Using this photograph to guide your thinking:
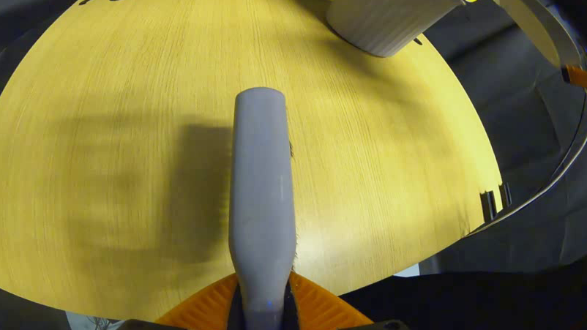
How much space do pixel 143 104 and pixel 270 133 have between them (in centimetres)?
18.0

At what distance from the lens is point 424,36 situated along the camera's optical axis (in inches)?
23.21

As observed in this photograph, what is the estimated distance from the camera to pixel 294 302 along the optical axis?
0.336 feet

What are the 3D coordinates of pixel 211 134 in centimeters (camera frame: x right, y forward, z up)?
(-8.5, 23.3, 3.7)

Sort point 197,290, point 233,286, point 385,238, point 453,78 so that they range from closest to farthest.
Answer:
point 233,286, point 197,290, point 385,238, point 453,78

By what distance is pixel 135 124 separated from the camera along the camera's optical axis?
204 millimetres

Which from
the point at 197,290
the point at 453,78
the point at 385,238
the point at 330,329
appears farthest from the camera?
the point at 453,78

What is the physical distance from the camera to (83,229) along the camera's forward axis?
14.9 cm

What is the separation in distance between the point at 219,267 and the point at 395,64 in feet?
1.636

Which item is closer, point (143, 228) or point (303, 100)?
point (143, 228)

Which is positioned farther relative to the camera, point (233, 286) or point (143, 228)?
point (143, 228)

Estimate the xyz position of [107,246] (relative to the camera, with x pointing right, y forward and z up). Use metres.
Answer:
(-0.171, 0.155, -0.088)

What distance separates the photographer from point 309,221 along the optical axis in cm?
23.8

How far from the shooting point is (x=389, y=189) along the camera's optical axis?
290 millimetres

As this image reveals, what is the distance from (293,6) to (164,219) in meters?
0.488

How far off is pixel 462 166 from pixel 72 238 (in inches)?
24.25

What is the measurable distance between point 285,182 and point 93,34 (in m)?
0.409

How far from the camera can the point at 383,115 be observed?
0.337 m

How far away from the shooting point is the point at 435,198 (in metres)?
0.321

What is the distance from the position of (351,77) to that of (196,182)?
29.0 cm

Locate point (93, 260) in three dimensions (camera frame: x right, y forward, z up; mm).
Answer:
(-186, 143, -104)

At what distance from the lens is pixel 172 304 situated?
160mm

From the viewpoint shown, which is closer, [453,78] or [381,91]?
[381,91]
